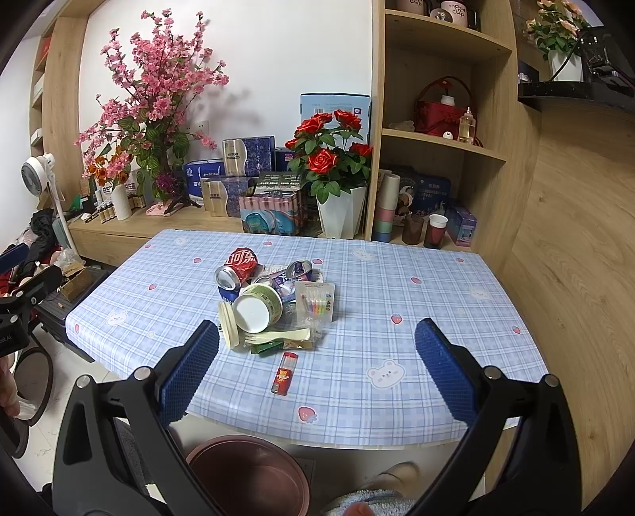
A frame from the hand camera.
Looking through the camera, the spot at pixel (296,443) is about 29 cm away.
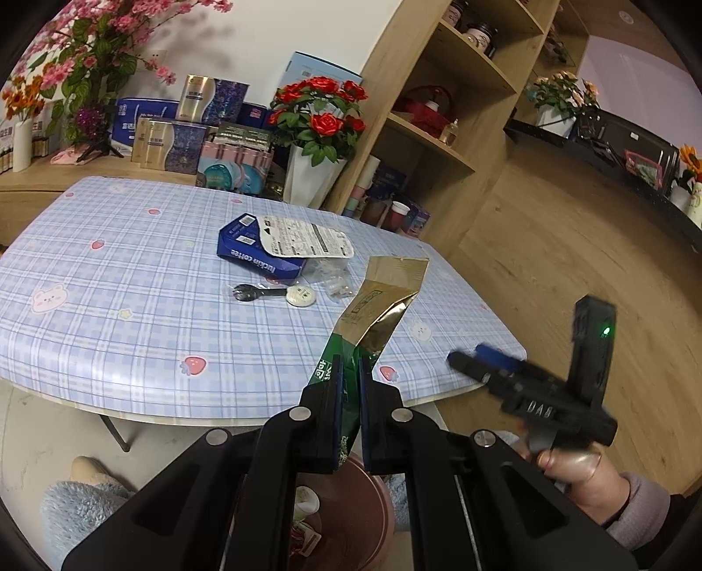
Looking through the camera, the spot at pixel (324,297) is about 45 cm away.
